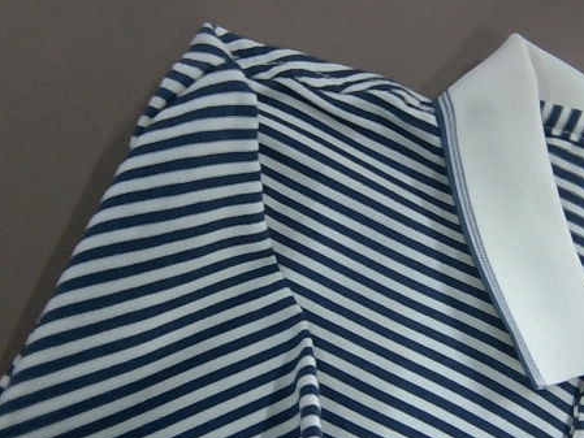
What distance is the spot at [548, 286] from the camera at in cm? Approximately 19.1 cm.
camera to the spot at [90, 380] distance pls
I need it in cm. Approximately 16.5 cm.
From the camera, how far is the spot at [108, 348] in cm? Approximately 16.8 cm.
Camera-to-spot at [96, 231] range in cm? Approximately 17.7 cm.
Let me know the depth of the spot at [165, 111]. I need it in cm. Approximately 19.0 cm.
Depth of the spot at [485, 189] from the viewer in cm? Approximately 19.7 cm.
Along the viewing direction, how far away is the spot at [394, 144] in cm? Approximately 20.4 cm.
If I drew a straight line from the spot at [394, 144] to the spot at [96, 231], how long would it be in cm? Approximately 9.9 cm.
